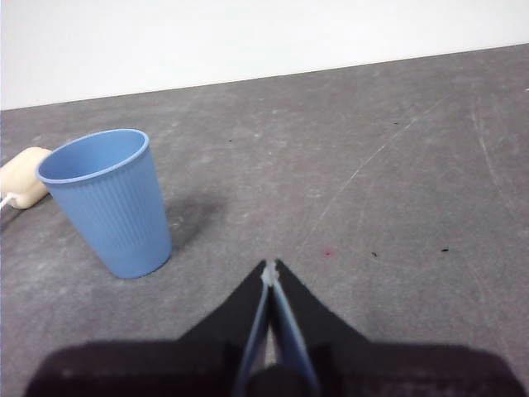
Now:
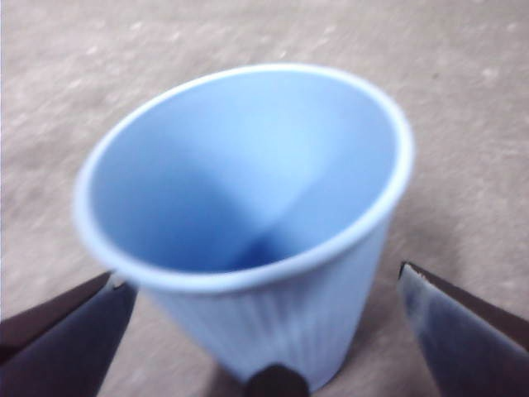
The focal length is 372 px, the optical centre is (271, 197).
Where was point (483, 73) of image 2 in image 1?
[254, 135]
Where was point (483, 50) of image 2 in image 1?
[257, 124]
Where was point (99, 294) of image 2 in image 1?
on the gripper
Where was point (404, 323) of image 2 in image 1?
[196, 239]
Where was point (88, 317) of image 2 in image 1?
on the gripper
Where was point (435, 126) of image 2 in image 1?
[225, 163]
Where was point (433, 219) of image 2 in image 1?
[217, 200]
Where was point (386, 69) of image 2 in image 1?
[205, 140]
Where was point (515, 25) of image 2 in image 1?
[276, 110]
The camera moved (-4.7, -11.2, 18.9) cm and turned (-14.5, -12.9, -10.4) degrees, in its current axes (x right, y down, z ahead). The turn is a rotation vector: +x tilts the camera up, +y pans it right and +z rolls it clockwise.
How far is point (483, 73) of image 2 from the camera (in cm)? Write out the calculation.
Same point in image 1: (254, 135)
Lens distortion: small
Without the rotation = (254, 135) rotated by (14.5, 12.9, 10.4) degrees = (363, 35)
Disparity in x = 363 - 483 = -120 px
Pixels from centre = 363 - 271 = 92 px
Depth = (focal length * move right - pixels from centre * move ahead) / disparity = (372 * (-4.7) - 92 * 18.9) / (-120) = (-1748.4 - 1738.8) / (-120) = -3487.2 / (-120) = 29.1 cm
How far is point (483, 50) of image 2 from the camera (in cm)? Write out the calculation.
Same point in image 1: (257, 124)
Lens distortion: small
Without the rotation = (257, 124) rotated by (14.5, 12.9, 10.4) degrees = (369, 23)
Disparity in x = 369 - 483 = -114 px
Pixels from centre = 369 - 271 = 98 px
Depth = (focal length * move right - pixels from centre * move ahead) / disparity = (372 * (-4.7) - 98 * 18.9) / (-114) = (-1748.4 - 1852.2) / (-114) = -3600.6 / (-114) = 31.6 cm
